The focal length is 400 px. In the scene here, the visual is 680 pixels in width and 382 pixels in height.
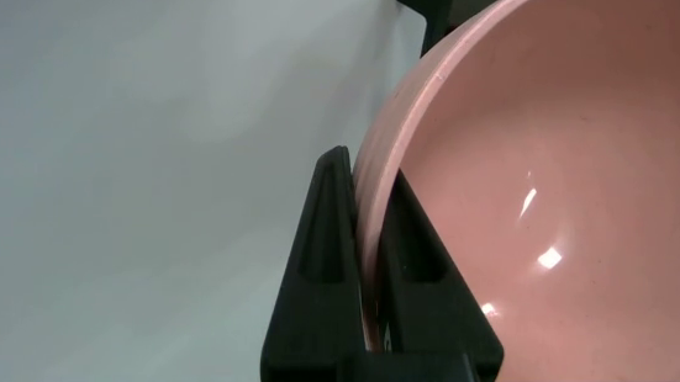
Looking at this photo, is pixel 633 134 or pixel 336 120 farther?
pixel 336 120

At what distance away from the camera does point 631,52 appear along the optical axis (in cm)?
13.4

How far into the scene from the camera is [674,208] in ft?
0.508

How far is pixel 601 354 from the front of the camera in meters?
0.157

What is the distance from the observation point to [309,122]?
0.197 meters

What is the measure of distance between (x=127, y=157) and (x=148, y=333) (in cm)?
11.3

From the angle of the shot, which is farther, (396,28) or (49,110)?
(396,28)

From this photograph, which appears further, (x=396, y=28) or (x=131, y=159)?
(x=396, y=28)

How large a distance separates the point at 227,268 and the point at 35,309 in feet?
0.300

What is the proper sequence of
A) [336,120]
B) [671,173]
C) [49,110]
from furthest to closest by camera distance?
[336,120]
[671,173]
[49,110]

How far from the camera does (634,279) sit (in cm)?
16.0

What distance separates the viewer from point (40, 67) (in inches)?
4.03

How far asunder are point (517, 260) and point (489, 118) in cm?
5.9

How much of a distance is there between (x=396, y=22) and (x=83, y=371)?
226 mm

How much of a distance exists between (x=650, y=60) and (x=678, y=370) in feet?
0.364

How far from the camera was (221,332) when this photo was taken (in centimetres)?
26.0

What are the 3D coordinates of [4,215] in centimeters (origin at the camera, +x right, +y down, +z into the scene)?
(-10.2, 0.7, 11.9)

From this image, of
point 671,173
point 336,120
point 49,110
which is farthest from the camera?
point 336,120

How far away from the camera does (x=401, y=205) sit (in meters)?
0.096

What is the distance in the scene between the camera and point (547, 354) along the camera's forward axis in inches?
6.16

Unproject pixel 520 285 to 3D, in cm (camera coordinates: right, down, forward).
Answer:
(7.2, 3.8, 16.4)

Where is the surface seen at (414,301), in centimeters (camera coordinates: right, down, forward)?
(1.3, 2.0, 7.3)

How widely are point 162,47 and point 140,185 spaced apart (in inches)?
2.10
